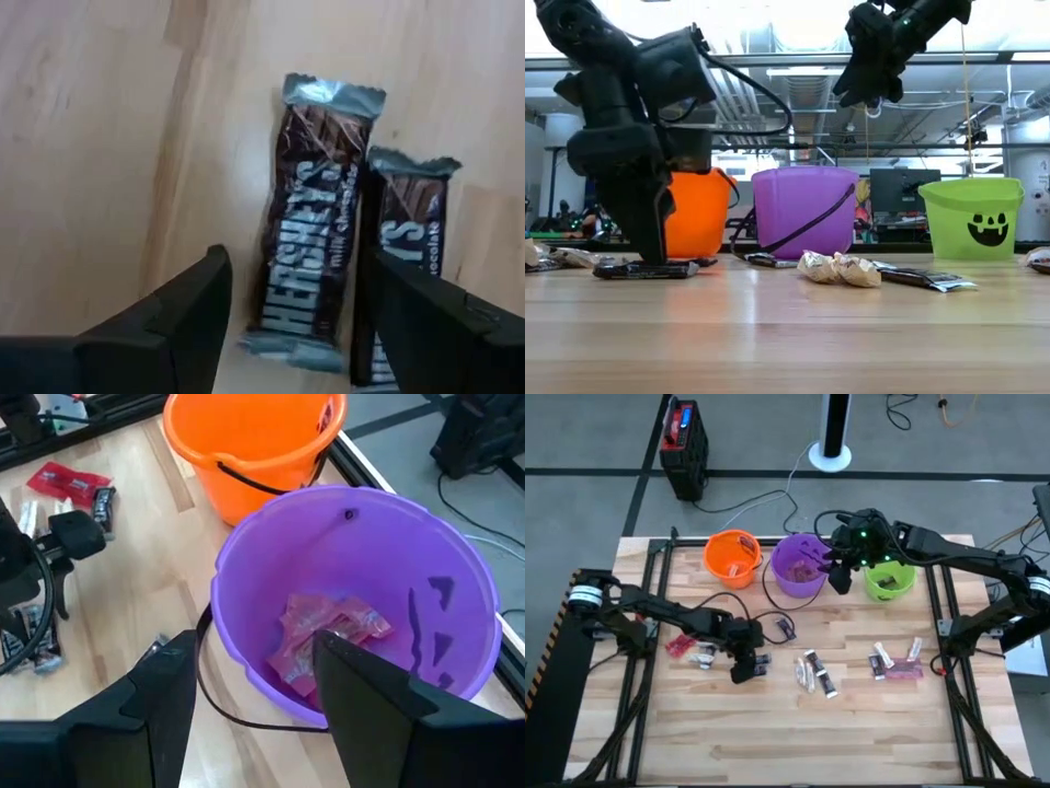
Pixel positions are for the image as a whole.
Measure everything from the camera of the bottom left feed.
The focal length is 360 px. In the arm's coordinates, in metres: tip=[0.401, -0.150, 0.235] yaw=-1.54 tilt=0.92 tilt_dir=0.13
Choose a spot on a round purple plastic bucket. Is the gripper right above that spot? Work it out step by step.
Round purple plastic bucket: at (451, 591)
Spot straight below the gripper: (279, 752)
Error right in the picture ≈ 0.132 m
Error up in the picture ≈ 0.091 m
Picture right, in the arm's axes = (cos(yaw), sin(yaw)) = (cos(-1.54), sin(-1.54)) = (0.031, -1.000)
Picture up, in the arm's axes = (-sin(yaw), cos(yaw)) = (1.000, 0.031)
Move = error right × picture right + error up × picture up = 0.132 × (0.031, -1.000) + 0.091 × (1.000, 0.031) = (0.095, -0.129) m
New position = tip + move = (0.401, -0.150) + (0.095, -0.129) = (0.496, -0.279) m
Length of the move = √(0.095² + (-0.129)²) = 0.160 m
Lined up (within 0.02 m)? 0.160 ≥ 0.02, so no
